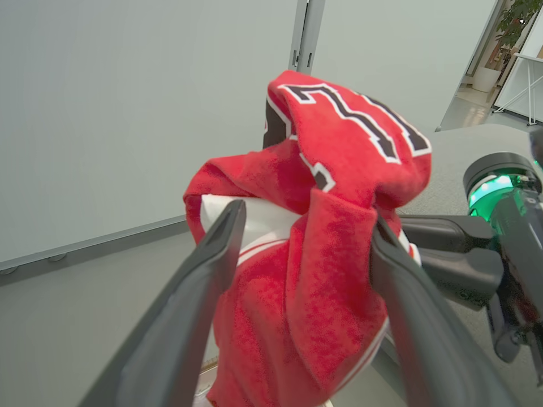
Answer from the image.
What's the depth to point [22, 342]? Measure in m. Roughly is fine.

0.52

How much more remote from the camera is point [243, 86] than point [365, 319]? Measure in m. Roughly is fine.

0.56

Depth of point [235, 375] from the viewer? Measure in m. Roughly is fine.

0.11

